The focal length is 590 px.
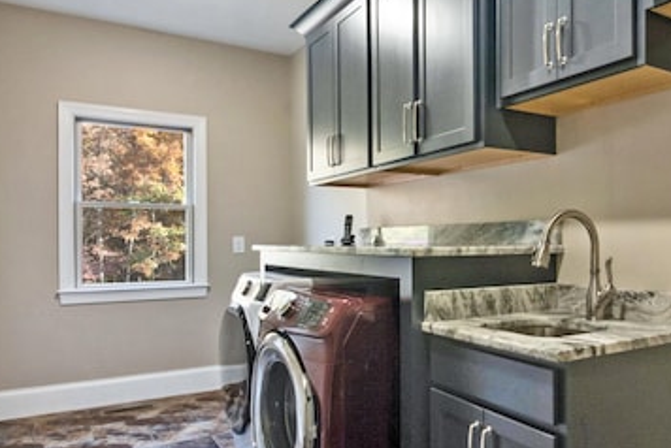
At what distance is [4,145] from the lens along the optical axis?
4137 millimetres

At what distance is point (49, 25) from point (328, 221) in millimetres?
2149

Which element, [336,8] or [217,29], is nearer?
[336,8]

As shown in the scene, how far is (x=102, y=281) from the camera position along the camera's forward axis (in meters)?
4.37

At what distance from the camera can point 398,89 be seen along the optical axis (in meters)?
2.60

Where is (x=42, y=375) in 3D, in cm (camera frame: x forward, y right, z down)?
(416, -185, 99)

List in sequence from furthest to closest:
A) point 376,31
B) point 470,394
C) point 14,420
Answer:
1. point 14,420
2. point 376,31
3. point 470,394

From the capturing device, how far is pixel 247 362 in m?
2.76

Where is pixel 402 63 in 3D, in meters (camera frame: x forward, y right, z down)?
(2.56, 0.30, -0.69)

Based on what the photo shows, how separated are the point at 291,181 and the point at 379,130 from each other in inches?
86.1

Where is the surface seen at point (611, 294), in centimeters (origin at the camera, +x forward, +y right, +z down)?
(184, 92, 23)

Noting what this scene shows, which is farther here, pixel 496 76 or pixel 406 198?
pixel 406 198

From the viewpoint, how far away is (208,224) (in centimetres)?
461

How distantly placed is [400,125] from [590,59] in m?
1.05

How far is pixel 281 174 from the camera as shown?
4.88 meters

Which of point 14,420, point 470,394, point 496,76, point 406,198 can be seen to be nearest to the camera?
point 470,394

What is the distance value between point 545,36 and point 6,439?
3562 millimetres

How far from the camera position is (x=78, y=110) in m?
4.29

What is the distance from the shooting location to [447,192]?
2.92m

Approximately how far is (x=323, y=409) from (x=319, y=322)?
28 centimetres

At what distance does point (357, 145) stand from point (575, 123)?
3.92 feet

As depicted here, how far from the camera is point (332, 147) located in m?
3.26

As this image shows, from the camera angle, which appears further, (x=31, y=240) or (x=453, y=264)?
(x=31, y=240)
